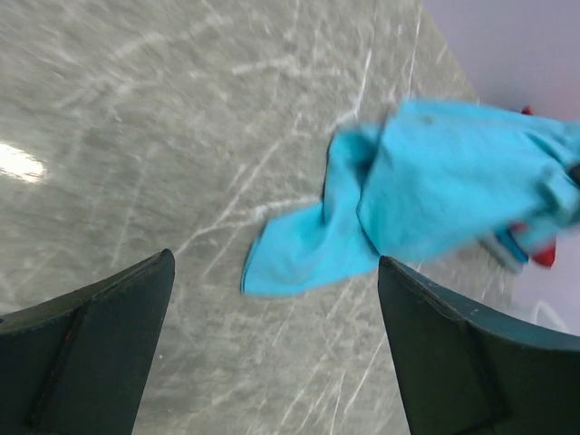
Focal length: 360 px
<question>Is the spot at pixel 387,159 or is the spot at pixel 222,274 the farther one from the camera?</question>
<answer>the spot at pixel 387,159</answer>
<question>depth check: the spot at pixel 426,405 vs the spot at pixel 348,297, which is farther</question>
<answer>the spot at pixel 348,297</answer>
<question>Depth to the spot at pixel 222,188, please.</question>
<answer>12.3 inches</answer>
<question>i need the depth for the spot at pixel 186,307</question>
<answer>11.4 inches</answer>
